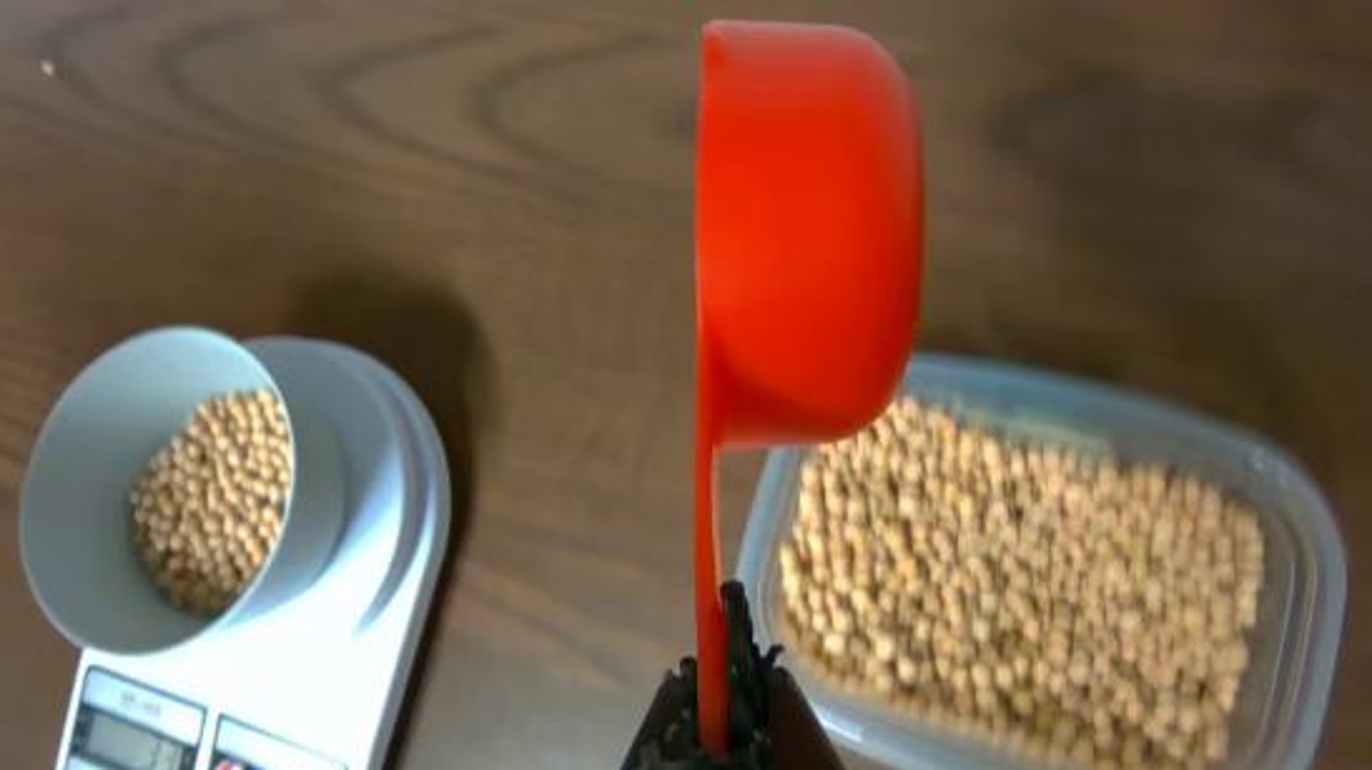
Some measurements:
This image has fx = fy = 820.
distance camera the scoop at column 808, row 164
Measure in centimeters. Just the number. 10.0
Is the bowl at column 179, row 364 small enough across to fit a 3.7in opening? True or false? False.
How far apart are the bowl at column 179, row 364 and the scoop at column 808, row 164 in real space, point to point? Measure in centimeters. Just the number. 30.5
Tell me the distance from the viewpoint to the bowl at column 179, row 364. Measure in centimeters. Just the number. 31.5
